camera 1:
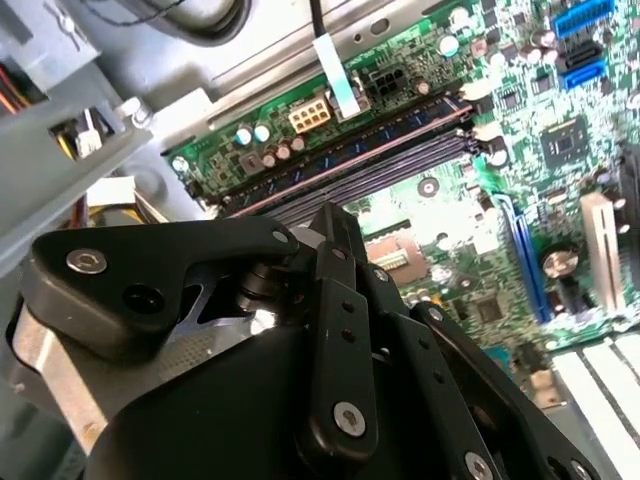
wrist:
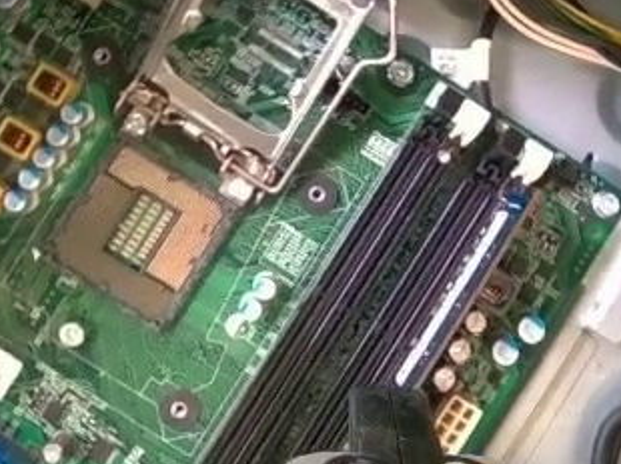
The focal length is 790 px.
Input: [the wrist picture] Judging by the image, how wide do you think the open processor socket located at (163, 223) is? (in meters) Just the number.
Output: 0.041
